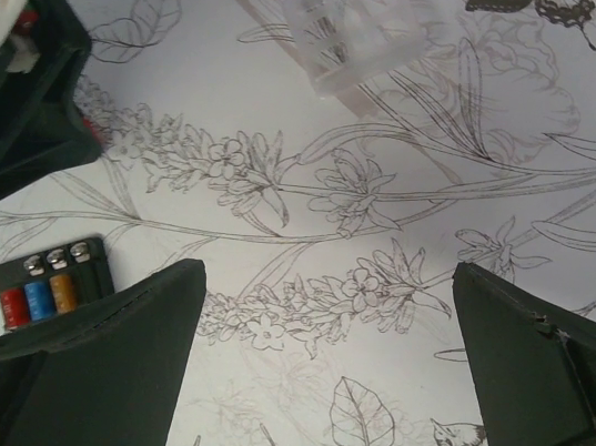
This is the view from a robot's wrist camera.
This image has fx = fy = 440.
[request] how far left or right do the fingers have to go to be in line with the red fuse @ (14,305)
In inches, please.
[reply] 6.4 inches to the left.
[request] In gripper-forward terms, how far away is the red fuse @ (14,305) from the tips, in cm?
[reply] 2.7 centimetres.
